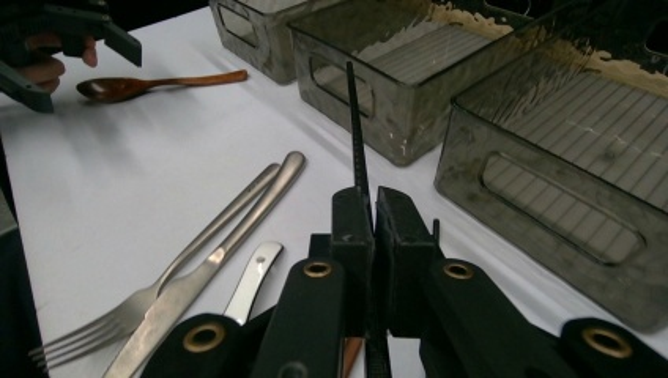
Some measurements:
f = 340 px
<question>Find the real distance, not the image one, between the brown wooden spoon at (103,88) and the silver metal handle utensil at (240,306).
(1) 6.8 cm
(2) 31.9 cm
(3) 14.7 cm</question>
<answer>(2) 31.9 cm</answer>
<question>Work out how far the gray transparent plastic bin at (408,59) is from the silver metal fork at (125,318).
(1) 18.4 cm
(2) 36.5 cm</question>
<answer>(2) 36.5 cm</answer>
